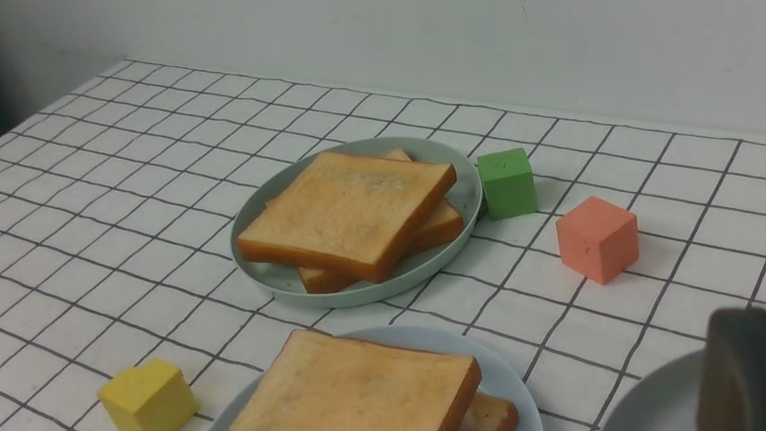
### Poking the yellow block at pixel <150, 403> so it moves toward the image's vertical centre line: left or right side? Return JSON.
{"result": "left"}

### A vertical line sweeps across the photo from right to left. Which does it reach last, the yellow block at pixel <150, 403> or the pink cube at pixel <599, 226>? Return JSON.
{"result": "the yellow block"}

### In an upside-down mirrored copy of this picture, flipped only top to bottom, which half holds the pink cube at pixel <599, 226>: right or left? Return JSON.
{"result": "right"}

